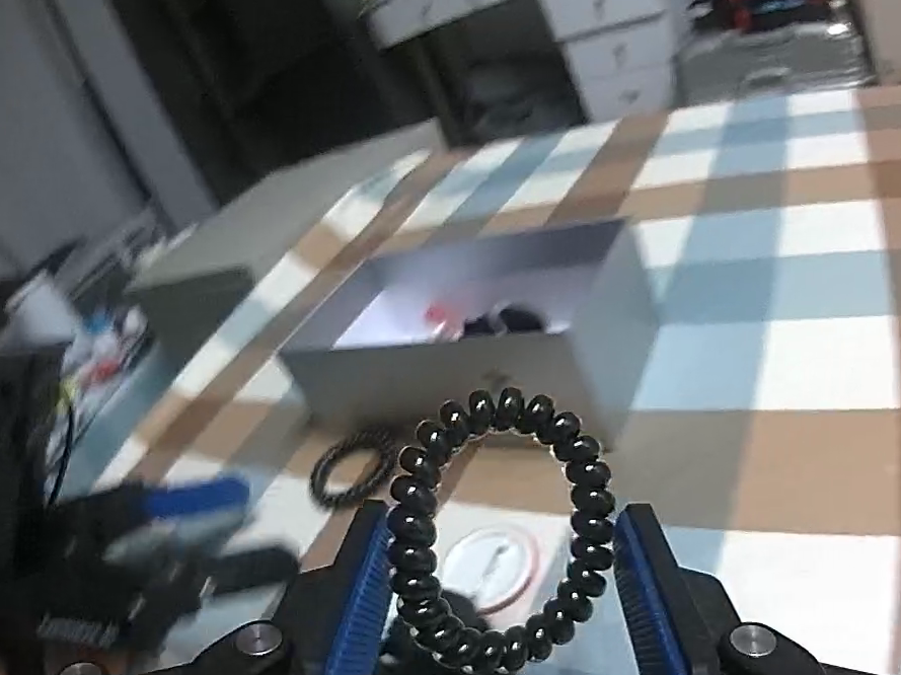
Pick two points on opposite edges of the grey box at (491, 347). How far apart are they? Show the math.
Real size ≈ 19.8 cm
Edges: (290, 374), (657, 326)
Size in pixels = sqrt((657 - 290)^2 + (374 - 326)^2) = 370 px
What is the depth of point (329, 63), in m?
2.003
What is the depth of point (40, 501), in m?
0.191
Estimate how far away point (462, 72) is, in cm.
220.1
